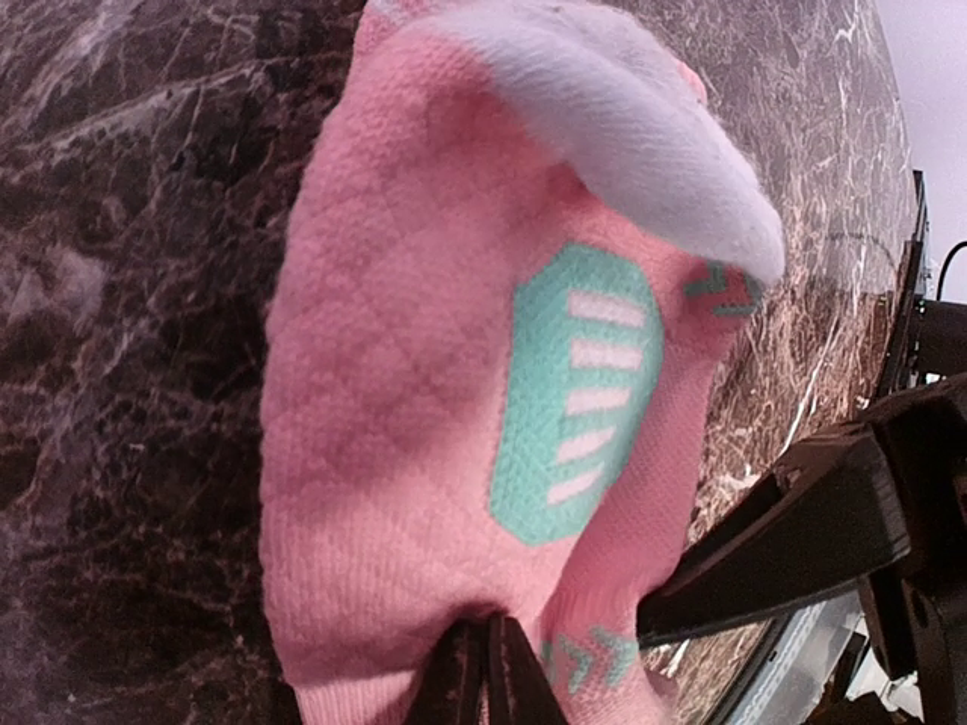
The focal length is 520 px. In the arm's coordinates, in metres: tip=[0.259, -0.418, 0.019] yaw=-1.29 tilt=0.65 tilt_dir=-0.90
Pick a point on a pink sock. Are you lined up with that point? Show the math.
Pink sock: pixel (491, 339)
Where the gripper would land, going straight down: (464, 622)
Gap right in the image: about -0.002 m
Gap up in the image: about 0.060 m
Image right, in the arm's axes = (cos(yaw), sin(yaw)) = (cos(-1.29), sin(-1.29)) = (0.277, -0.961)
Image up, in the arm's axes = (-sin(yaw), cos(yaw)) = (0.961, 0.277)
Move = gap right * image right + gap up * image up = -0.002 * (0.277, -0.961) + 0.060 * (0.961, 0.277) = (0.057, 0.019) m
New position = tip + move = (0.259, -0.418) + (0.057, 0.019) = (0.316, -0.399) m
Length of the move = sqrt(0.057^2 + 0.019^2) = 0.060 m
Lined up (within 0.02 m)? 0.060 >= 0.02, so no
